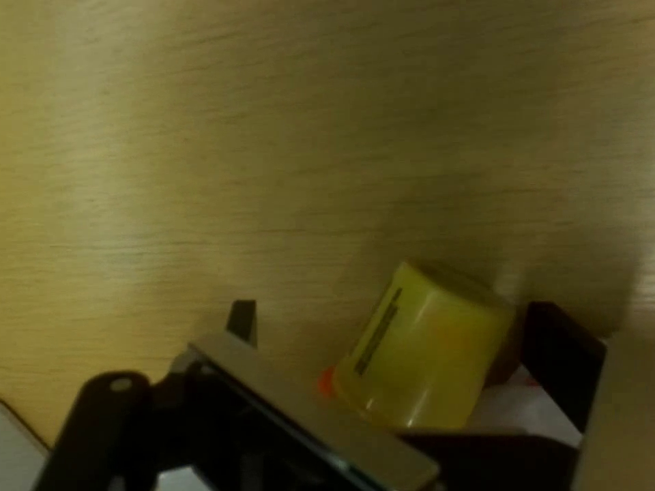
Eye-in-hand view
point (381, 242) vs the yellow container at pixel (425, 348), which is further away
point (381, 242)
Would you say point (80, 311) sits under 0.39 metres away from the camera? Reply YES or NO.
YES
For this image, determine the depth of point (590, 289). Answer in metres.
approx. 0.164 metres
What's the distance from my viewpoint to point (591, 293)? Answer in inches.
approx. 6.5 inches
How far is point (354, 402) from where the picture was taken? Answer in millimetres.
approx. 150 millimetres
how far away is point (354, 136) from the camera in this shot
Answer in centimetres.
approx. 16.9 centimetres
